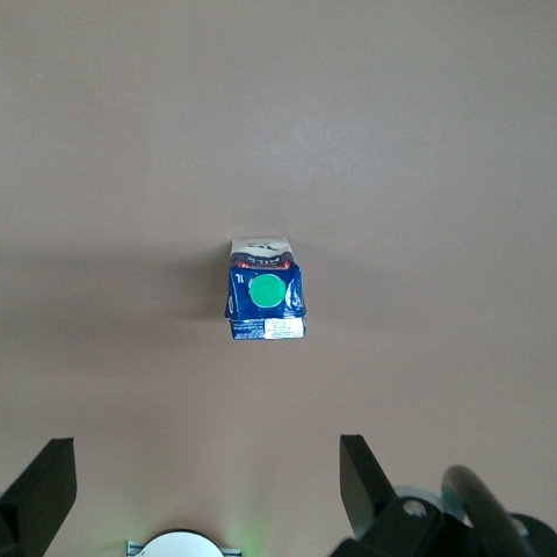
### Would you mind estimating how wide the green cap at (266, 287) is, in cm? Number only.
3.8

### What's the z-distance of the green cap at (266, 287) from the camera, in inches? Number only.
18.2

